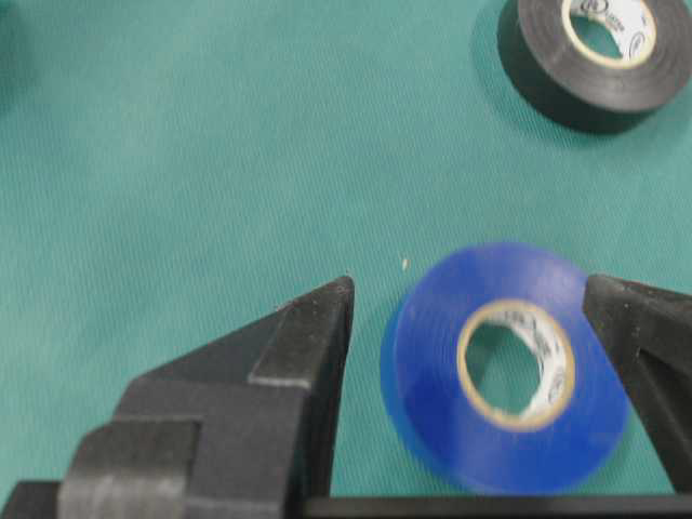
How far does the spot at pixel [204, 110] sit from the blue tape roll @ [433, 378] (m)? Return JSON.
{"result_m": 0.115}
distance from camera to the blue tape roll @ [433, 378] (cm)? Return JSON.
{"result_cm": 20.4}
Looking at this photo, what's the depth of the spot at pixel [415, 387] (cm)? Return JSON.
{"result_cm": 20.2}
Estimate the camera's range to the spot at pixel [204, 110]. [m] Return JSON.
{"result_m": 0.235}
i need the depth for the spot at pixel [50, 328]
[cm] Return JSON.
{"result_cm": 20.6}
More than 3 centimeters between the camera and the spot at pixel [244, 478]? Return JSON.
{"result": true}
